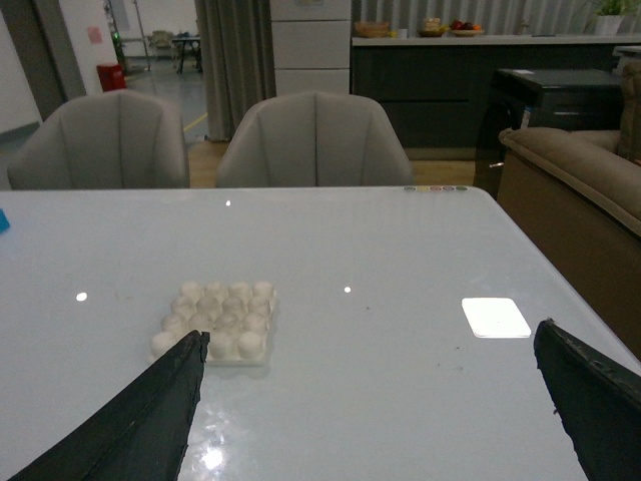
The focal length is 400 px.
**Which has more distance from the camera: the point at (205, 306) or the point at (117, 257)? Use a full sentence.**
Comparing the point at (205, 306) and the point at (117, 257), the more distant object is the point at (117, 257).

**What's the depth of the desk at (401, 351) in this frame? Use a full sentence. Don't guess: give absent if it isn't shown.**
In camera coordinates, the desk at (401, 351) has a depth of 46.1 centimetres.

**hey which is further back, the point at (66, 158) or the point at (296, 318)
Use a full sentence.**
Ranking the point at (66, 158) and the point at (296, 318) by depth, the farther comes out as the point at (66, 158).

